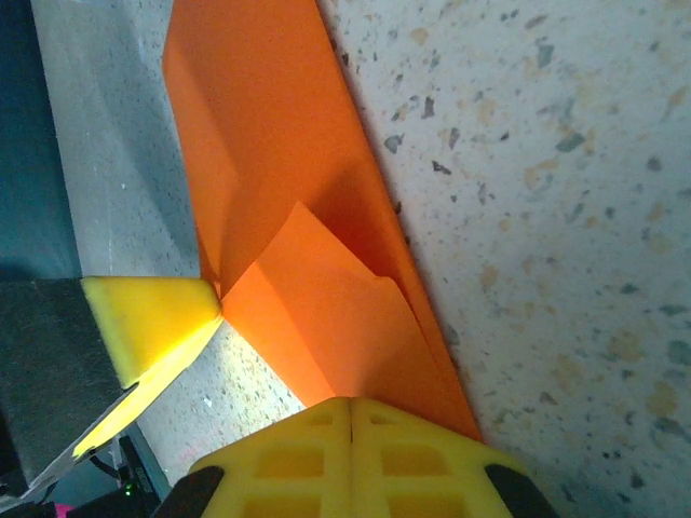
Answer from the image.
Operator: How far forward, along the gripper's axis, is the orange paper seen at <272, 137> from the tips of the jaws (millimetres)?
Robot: Roughly 41 mm.
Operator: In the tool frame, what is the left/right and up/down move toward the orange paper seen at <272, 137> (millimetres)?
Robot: Shift 20 mm left and 54 mm up.
